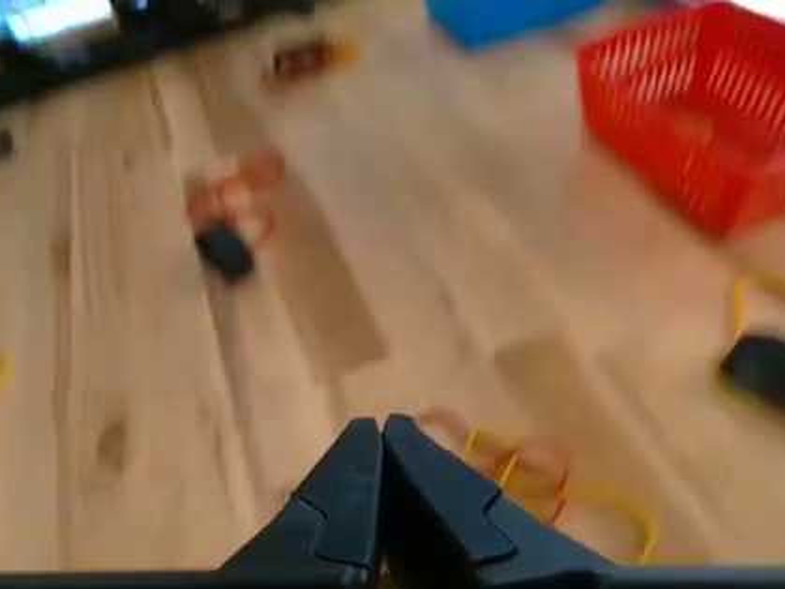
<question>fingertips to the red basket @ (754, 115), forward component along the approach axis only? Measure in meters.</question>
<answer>0.304 m</answer>
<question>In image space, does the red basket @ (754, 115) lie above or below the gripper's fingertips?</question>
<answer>Above</answer>
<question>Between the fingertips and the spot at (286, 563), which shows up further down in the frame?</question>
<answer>The spot at (286, 563)</answer>
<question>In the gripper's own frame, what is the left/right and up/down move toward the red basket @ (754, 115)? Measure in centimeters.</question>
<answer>Right by 25.4 cm, up by 5.5 cm</answer>
